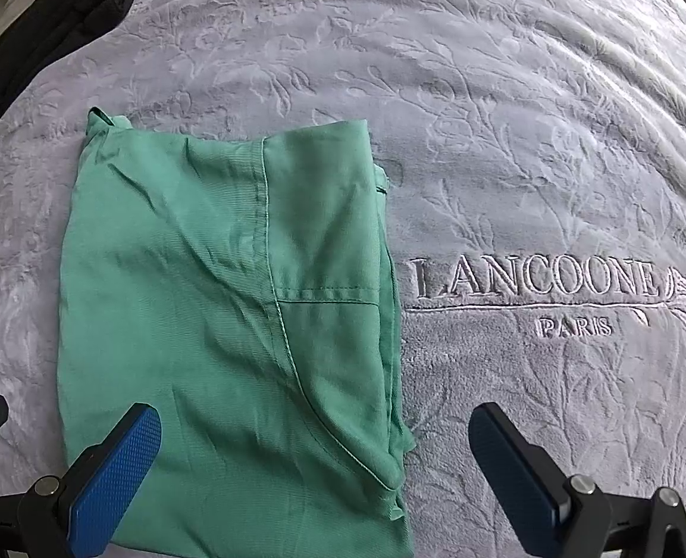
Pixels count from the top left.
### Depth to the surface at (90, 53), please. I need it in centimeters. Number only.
32.3

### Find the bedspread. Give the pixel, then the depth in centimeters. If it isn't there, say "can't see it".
(531, 164), 24.9cm

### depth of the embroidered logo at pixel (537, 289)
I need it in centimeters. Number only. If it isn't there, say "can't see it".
22.9

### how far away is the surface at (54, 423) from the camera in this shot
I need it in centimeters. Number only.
23.8

